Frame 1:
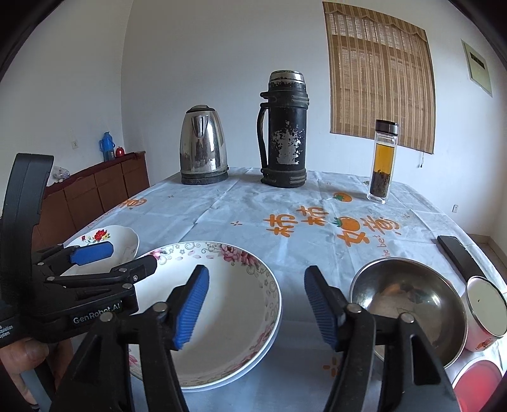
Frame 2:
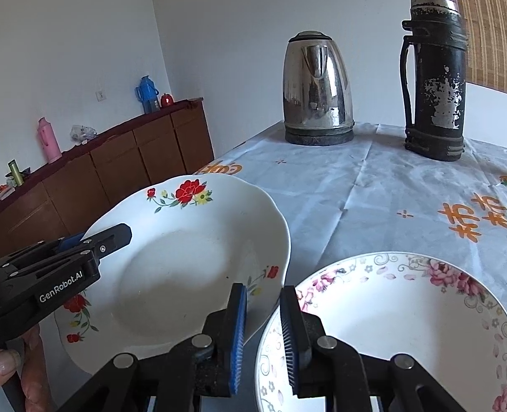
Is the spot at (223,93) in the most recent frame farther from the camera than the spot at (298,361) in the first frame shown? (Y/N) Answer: Y
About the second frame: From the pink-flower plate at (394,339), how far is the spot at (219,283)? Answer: 0.132 meters
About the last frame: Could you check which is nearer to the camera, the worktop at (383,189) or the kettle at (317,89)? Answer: the worktop
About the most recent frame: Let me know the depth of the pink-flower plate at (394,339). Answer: 0.144 meters
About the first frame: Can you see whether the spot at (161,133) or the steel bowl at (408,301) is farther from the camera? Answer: the spot at (161,133)
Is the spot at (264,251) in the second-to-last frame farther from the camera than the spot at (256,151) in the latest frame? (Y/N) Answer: N
